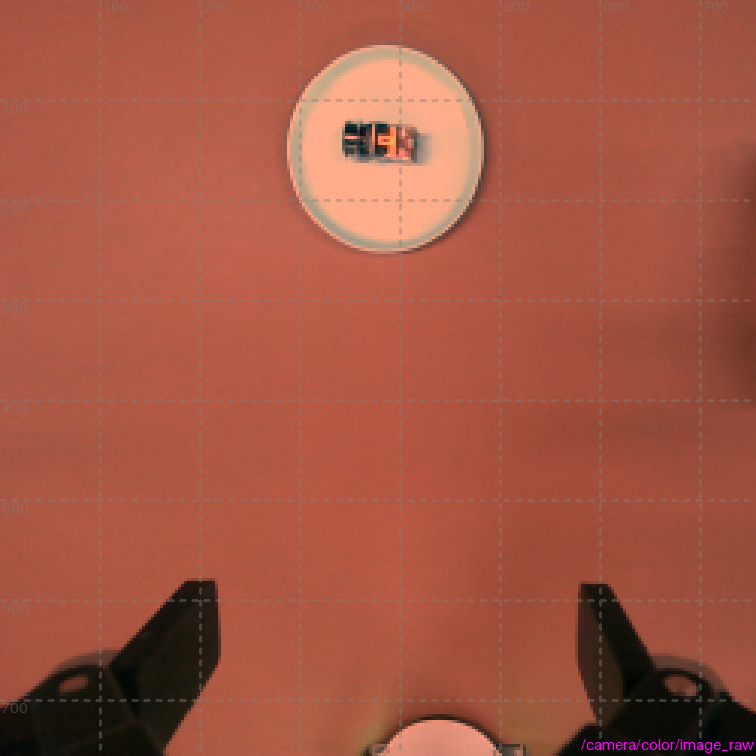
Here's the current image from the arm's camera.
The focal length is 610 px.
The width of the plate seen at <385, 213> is 186mm.
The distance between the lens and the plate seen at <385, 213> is 595mm.
